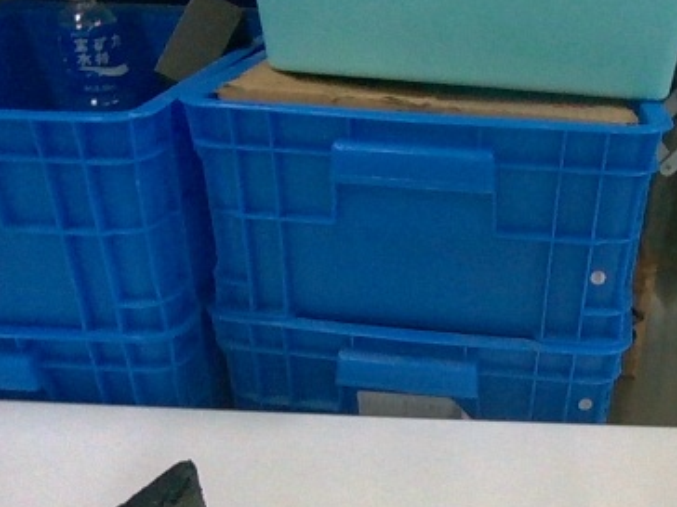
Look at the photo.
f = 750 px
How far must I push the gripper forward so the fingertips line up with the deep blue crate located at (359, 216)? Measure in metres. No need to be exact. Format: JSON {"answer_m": 0.39}
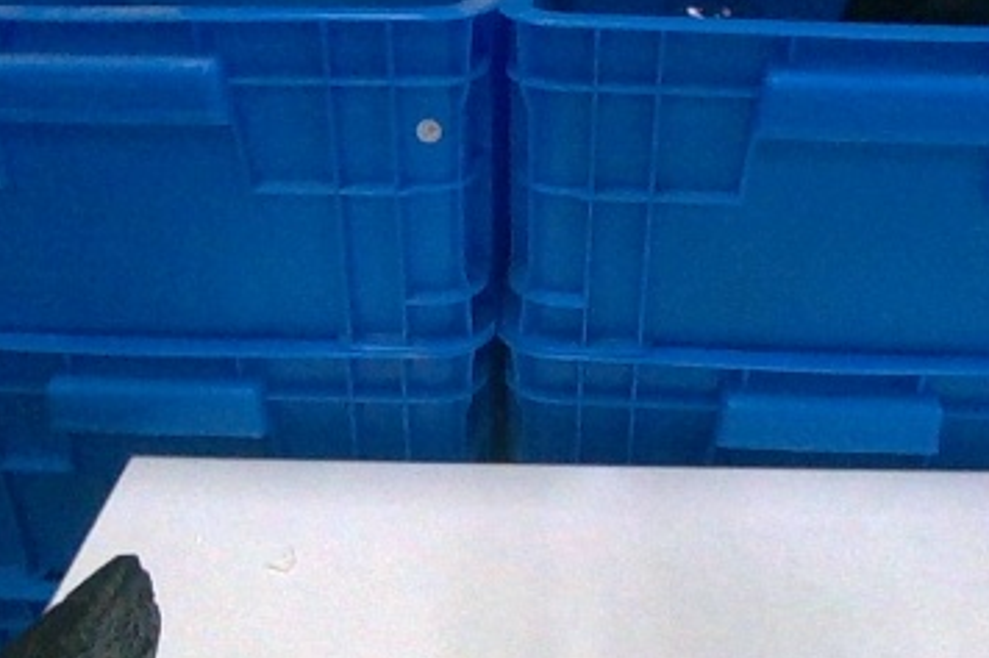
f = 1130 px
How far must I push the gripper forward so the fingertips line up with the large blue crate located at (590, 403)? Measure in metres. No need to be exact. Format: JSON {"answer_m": 0.37}
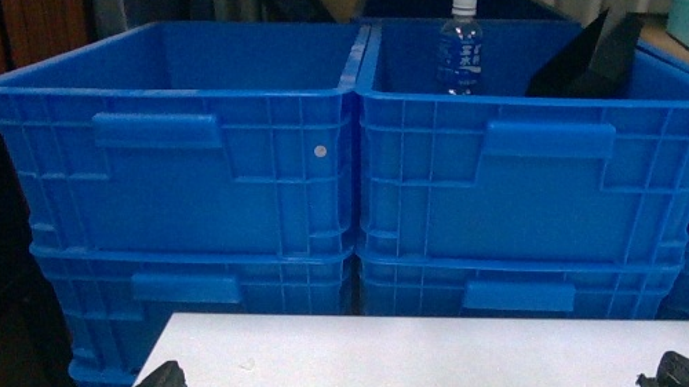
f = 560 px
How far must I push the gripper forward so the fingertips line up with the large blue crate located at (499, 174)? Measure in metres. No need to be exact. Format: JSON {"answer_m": 0.37}
